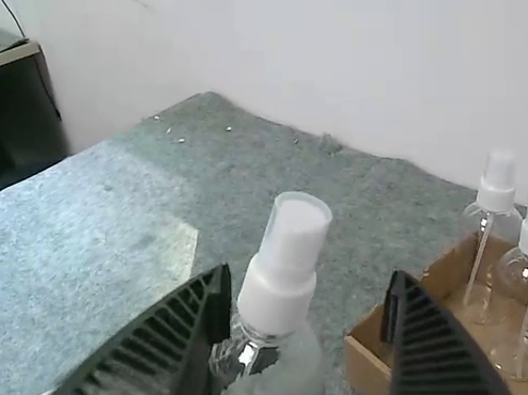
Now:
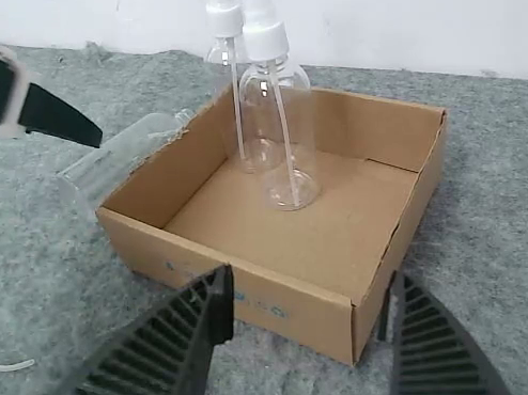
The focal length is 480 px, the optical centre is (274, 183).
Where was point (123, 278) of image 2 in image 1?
[343, 391]
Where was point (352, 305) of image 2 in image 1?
out of view
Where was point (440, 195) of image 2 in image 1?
out of view
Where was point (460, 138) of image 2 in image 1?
out of view
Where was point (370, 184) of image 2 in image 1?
out of view
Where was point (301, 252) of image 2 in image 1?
out of view
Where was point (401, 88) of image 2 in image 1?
out of view
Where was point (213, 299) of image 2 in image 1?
on the gripper
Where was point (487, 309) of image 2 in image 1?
out of view
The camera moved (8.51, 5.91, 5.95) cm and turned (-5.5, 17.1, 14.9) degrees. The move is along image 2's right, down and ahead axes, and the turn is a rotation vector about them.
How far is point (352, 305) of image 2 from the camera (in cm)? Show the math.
Same point in image 1: out of view, so can't triangulate
Depth by eye ≈ 24.5 cm
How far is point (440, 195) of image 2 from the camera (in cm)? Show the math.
Same point in image 1: out of view, so can't triangulate
Depth by eye ≈ 39.5 cm
